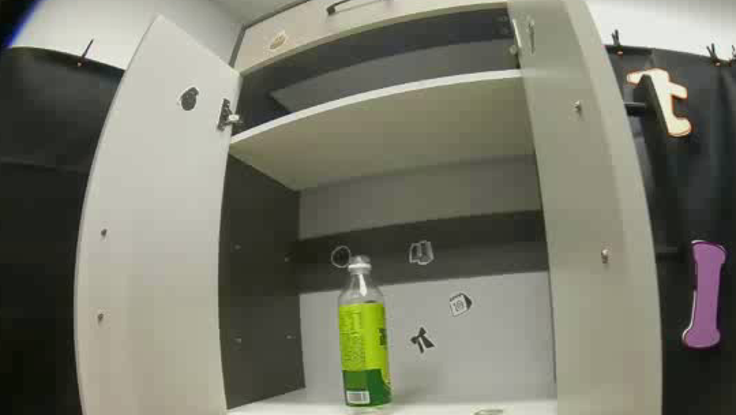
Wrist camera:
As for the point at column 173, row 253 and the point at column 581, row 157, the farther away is the point at column 173, row 253.
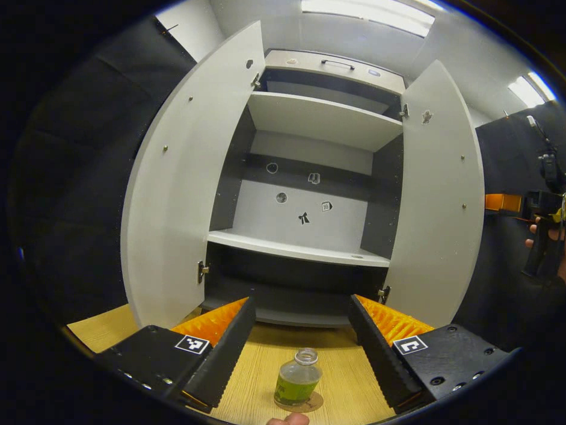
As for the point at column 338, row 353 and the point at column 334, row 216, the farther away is the point at column 334, row 216.
